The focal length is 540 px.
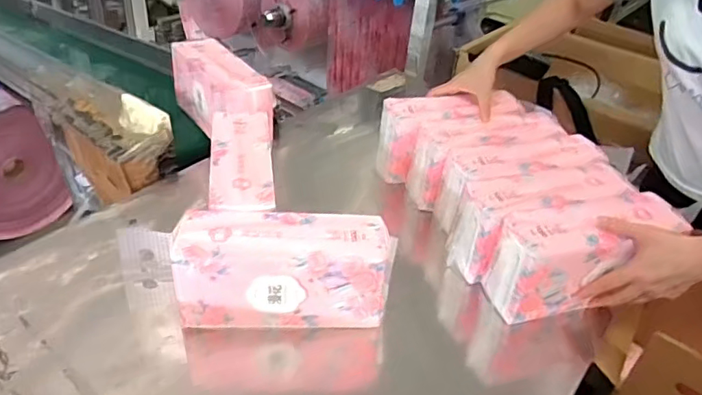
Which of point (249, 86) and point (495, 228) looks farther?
point (249, 86)

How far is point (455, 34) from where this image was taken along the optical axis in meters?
1.905

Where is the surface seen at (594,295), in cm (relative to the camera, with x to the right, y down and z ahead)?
(33.7, 13.5, 74.4)

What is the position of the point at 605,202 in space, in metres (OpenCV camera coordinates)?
(0.354, 0.007, 0.747)

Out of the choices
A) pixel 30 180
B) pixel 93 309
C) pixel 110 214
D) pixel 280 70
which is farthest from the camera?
pixel 280 70

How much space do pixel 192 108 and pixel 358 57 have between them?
112.4cm

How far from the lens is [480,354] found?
0.799 m

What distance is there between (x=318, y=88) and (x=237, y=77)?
5.121 feet

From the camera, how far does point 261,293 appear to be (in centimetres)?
66.2

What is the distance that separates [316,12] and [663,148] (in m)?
1.494

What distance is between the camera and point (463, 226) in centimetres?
78.1

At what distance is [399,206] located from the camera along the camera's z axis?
98.8 cm

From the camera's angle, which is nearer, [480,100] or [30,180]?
[480,100]

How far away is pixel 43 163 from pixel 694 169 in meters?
1.951

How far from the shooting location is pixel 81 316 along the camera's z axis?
0.692 meters

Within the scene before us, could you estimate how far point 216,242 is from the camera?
0.642 meters

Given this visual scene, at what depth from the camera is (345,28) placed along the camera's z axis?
79.06 inches

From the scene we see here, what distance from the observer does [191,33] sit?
103.86 inches

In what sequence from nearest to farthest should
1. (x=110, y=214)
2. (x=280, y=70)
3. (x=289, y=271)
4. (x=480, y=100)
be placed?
(x=289, y=271)
(x=110, y=214)
(x=480, y=100)
(x=280, y=70)

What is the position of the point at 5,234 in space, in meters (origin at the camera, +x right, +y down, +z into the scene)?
(-1.206, 0.131, 1.880)

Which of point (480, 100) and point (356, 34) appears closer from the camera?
point (480, 100)

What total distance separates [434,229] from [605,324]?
29.1 centimetres

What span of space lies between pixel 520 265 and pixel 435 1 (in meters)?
1.137
